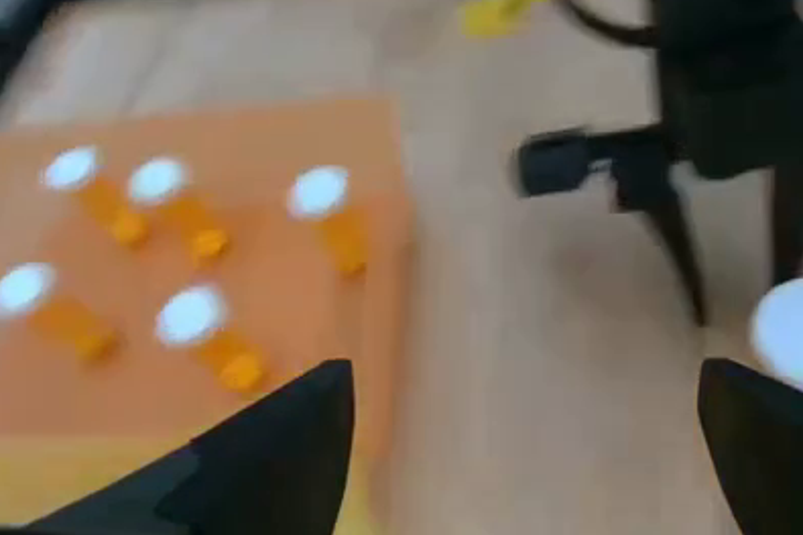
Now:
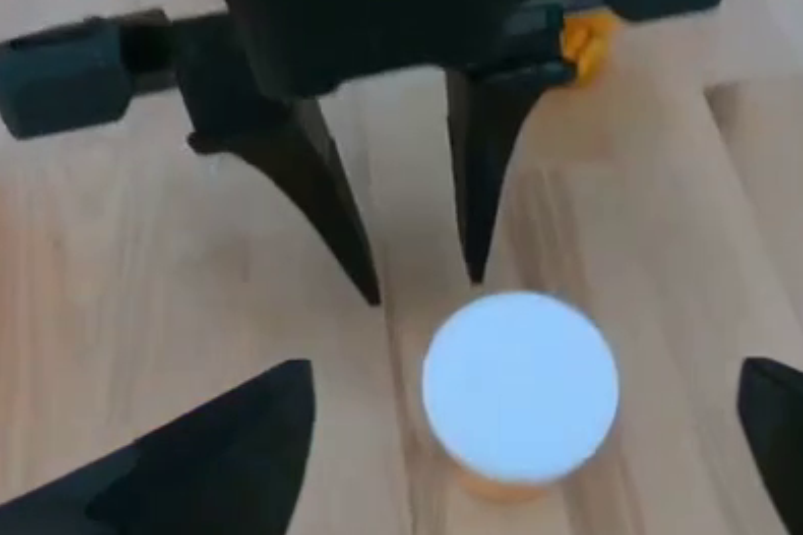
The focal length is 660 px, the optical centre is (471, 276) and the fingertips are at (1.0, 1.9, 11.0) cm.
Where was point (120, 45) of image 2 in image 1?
[588, 146]
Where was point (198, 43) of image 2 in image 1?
[625, 144]
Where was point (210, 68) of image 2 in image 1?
[631, 159]
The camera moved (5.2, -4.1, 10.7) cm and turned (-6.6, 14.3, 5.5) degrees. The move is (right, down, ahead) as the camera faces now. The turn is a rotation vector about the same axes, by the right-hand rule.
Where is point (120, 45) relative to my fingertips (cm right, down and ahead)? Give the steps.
Same point in image 1: (588, 146)
Lens distortion: small
Without the rotation = (588, 146) rotated by (6.6, -14.3, -5.5) degrees = (406, 63)
Shift in x = 406 − 120 = 286 px
Pixels from centre = 406 − 471 = -65 px
Depth = (focal length × move right − pixels from centre × move ahead) ÷ shift = (660 × 5.2 − (-65) × 10.7) ÷ 286 = (3432 − (-695.5)) ÷ 286 = 4127.5 ÷ 286 = 14.4 cm
Right of the camera = (x − centre x) × depth ÷ focal length = (120 − 471) × 14.4 ÷ 660 = -7.7 cm
Down from the camera = (y − centre y) × depth ÷ focal length = (45 − 276) × 14.4 ÷ 660 = -5.0 cm
From the fingertips = (right, down, depth) − fingertips = (-7.7, -5.0, 14.4) − (1.0, 1.9, 11.0) = (-8.7, -6.9, 3.4) cm
Would the fingertips close on that exact spot? no
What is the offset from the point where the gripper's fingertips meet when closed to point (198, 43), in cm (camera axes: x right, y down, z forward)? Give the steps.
Same point in image 1: (625, 144)
Lens distortion: small
Without the rotation = (625, 144) rotated by (6.6, -14.3, -5.5) degrees = (443, 60)
Shift in x = 443 − 198 = 245 px
Pixels from centre = 443 − 471 = -28 px
Depth = (focal length × move right − pixels from centre × move ahead) ÷ shift = (660 × 5.2 − (-28) × 10.7) ÷ 245 = (3432 − (-299.6)) ÷ 245 = 3731.6 ÷ 245 = 15.2 cm
Right of the camera = (x − centre x) × depth ÷ focal length = (198 − 471) × 15.2 ÷ 660 = -6.3 cm
Down from the camera = (y − centre y) × depth ÷ focal length = (43 − 276) × 15.2 ÷ 660 = -5.4 cm
From the fingertips = (right, down, depth) − fingertips = (-6.3, -5.4, 15.2) − (1.0, 1.9, 11.0) = (-7.3, -7.3, 4.2) cm
Would the fingertips close on that exact spot? no
